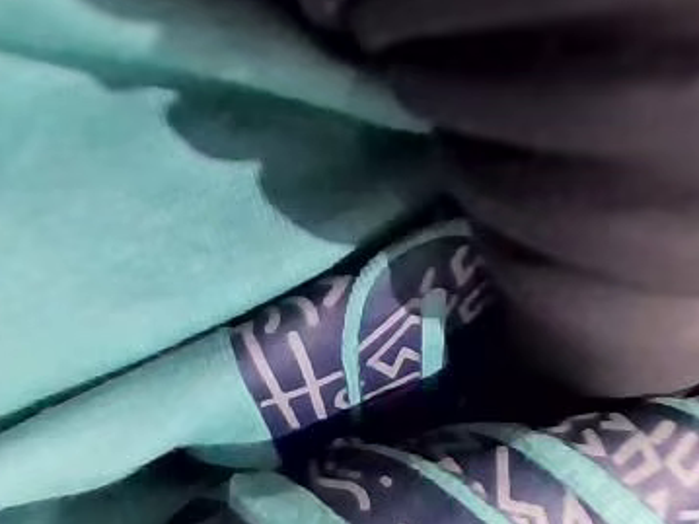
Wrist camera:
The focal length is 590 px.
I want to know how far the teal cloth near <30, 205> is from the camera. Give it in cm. About 7.5 cm from the camera.
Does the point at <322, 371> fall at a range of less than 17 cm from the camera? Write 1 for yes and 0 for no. 1
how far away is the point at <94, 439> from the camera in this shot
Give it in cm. Its depth is about 7.4 cm.
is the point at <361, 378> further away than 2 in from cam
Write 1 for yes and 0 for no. 1
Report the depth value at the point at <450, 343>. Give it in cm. Looks like 7.5 cm.
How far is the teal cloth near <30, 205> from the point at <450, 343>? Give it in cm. About 5.5 cm apart.
